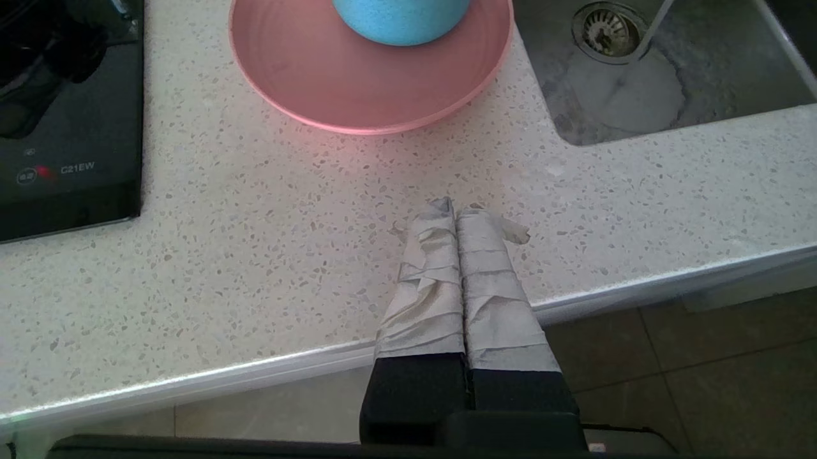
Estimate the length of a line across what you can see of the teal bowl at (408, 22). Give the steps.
Real size ≈ 7.7 cm
Opposite edges: (346, 22), (457, 22)
Apparent size = 457 − 346 = 111 px
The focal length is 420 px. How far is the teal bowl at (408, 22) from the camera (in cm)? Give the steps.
Depth = focal length × real size / apparent size = 420 × 7.7 / 111 = 29.1 cm
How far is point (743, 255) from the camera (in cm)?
26.0
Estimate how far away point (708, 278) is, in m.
0.279
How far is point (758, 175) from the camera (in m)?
0.280
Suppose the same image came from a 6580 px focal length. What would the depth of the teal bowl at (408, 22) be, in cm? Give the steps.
Depth = focal length × real size / apparent size = 6580 × 7.7 / 111 = 456.5 cm
